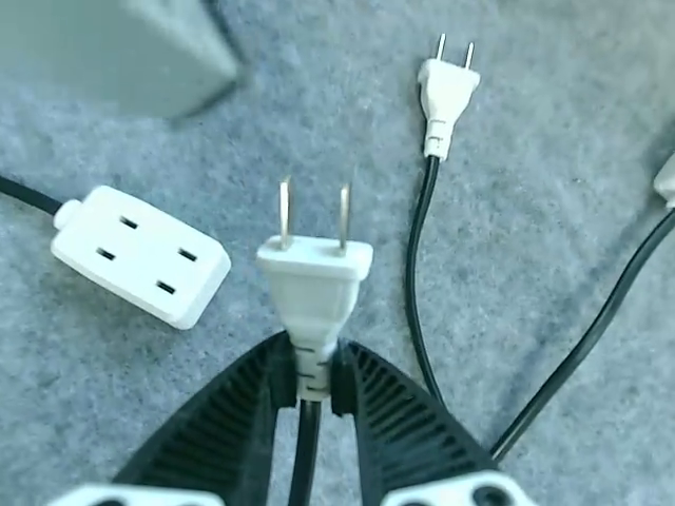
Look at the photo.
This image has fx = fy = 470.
Q: Give your best guess for how wide the white outlet socket is.
A: 29 mm.
Q: Need to know how long the white outlet socket is before moving on.
A: 57 mm.
Q: Which is nearest the camera out of the white two-prong plug and the white outlet socket?
A: The white two-prong plug.
Q: What's the distance between the white outlet socket at (139, 269) and the white two-prong plug at (314, 269)?
A: 77 mm.
